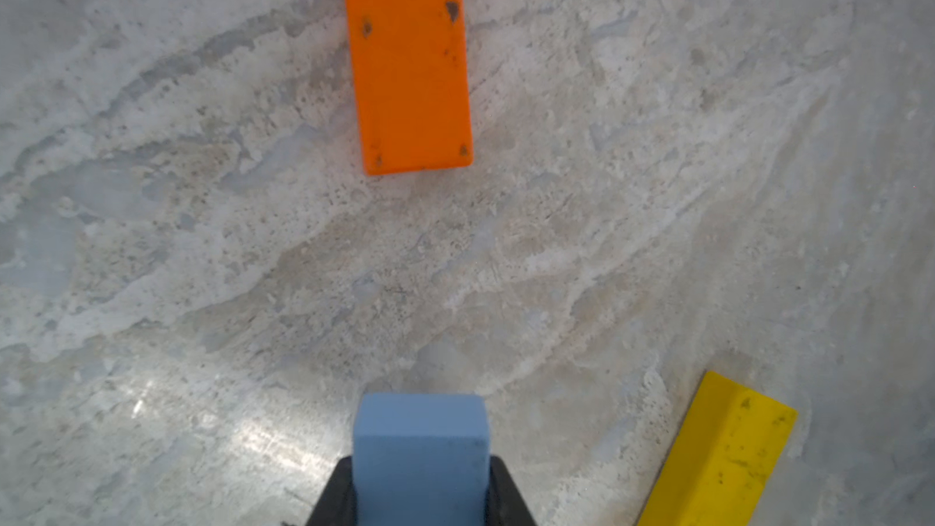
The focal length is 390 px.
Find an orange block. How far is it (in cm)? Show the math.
Pixel: (408, 35)
Edge pixels: (348, 36), (464, 28)
Size in the image = sqrt((464 - 348)^2 + (36 - 28)^2) = 116 px
Real size ≈ 2.9 cm
Depth = focal length * real size / size in the image = 390 * 2.9 / 116 = 9.8 cm
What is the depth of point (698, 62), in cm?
12.8
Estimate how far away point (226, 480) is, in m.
0.117
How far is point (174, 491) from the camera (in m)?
0.115
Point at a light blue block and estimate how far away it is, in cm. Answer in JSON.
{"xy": [420, 476], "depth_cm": 8.2}
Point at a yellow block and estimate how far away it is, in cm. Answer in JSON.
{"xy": [708, 490], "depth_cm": 13.5}
